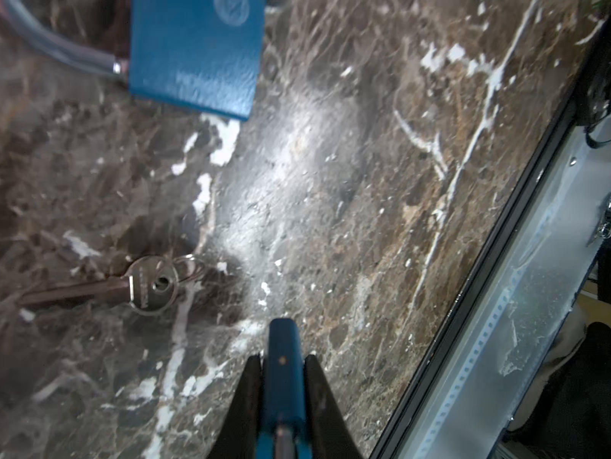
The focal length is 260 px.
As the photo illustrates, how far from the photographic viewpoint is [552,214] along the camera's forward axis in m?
0.327

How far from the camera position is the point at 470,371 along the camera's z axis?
1.083 feet

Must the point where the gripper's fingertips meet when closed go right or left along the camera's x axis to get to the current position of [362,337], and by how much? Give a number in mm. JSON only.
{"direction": "right", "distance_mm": 47}

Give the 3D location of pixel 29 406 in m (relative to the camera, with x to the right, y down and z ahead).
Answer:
(-0.091, 0.054, 0.078)

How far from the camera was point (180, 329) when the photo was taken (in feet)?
0.329

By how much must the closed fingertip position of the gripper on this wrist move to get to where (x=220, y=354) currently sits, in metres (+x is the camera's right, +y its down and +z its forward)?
(-0.029, 0.005, 0.020)

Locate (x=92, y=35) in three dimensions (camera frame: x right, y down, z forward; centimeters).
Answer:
(-5.7, -4.8, 6.2)

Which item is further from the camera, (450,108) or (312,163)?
(450,108)

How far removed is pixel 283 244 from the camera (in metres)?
0.118

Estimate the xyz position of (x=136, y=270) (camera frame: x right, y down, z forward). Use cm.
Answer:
(-5.8, 1.3, 8.2)

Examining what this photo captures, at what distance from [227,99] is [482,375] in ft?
1.441

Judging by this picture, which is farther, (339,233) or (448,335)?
(448,335)

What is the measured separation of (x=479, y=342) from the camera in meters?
0.318

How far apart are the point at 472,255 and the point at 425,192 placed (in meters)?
0.111

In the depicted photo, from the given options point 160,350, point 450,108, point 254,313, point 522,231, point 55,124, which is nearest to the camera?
point 55,124

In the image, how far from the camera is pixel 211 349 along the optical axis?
112mm

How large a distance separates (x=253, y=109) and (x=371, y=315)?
14.3 centimetres

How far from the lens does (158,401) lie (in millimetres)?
104

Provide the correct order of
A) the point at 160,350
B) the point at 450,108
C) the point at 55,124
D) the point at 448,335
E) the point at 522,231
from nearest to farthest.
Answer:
the point at 55,124
the point at 160,350
the point at 450,108
the point at 448,335
the point at 522,231

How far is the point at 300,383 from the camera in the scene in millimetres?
74

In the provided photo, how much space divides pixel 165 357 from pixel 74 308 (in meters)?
0.038

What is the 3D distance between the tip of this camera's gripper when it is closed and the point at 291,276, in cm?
4.2

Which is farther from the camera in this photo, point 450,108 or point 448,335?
point 448,335

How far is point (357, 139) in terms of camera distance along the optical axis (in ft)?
0.414

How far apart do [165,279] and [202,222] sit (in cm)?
2.3

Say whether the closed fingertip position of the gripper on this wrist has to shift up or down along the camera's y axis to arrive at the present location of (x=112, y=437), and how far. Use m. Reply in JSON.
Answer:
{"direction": "down", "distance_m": 0.029}

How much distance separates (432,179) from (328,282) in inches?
3.72
